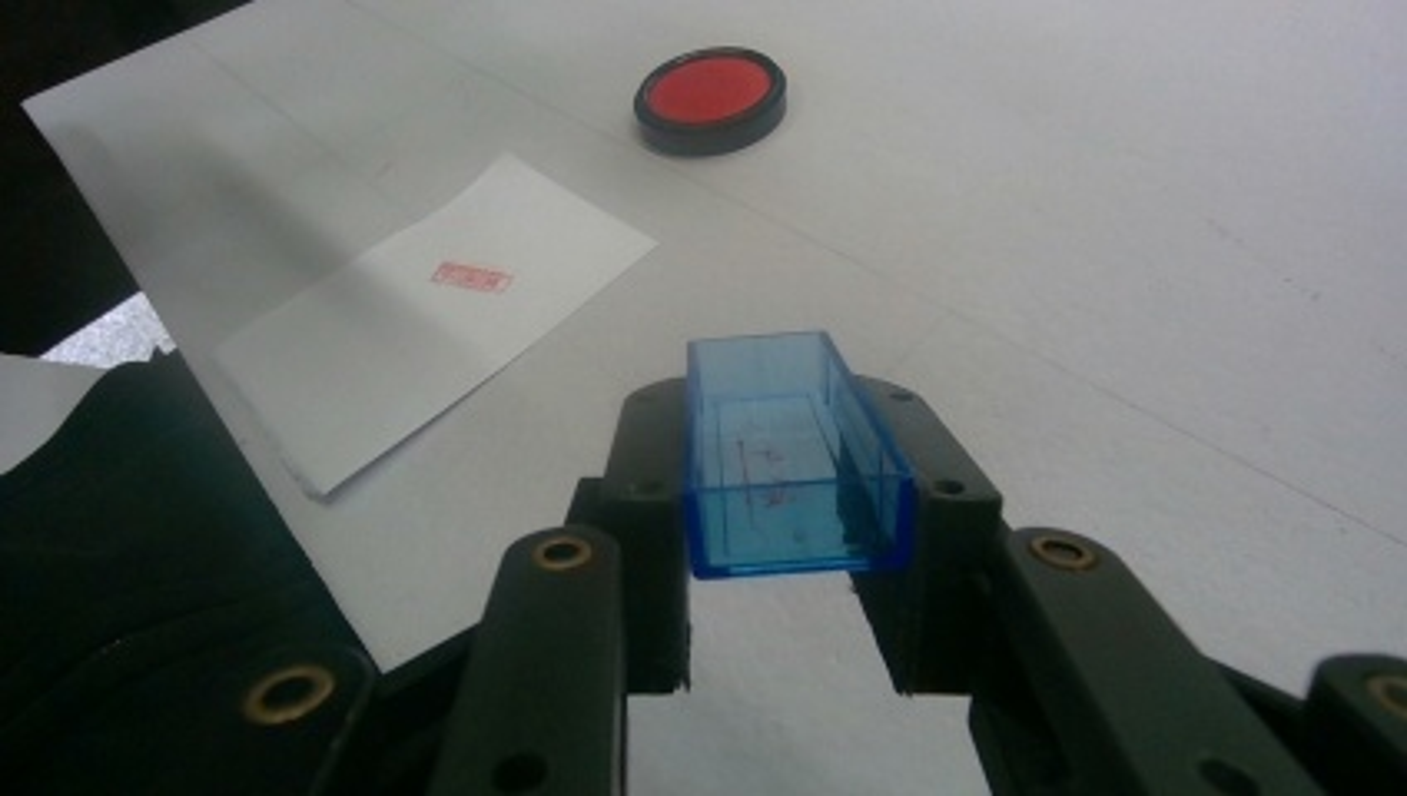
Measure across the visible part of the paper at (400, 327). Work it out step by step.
Real span ~ 14.8 cm
Edges: (266, 425), (578, 200)
Apparent span = sqrt((578 - 266)**2 + (425 - 200)**2) = 385 px
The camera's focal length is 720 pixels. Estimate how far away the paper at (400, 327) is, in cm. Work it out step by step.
Depth = focal length * real span / apparent span = 720 * 14.8 / 385 = 27.7 cm
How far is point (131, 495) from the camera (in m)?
0.26
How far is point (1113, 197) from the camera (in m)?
0.26
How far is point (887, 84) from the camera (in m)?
0.33
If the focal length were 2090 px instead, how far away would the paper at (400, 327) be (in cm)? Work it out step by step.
Depth = focal length * real span / apparent span = 2090 * 14.8 / 385 = 80.3 cm
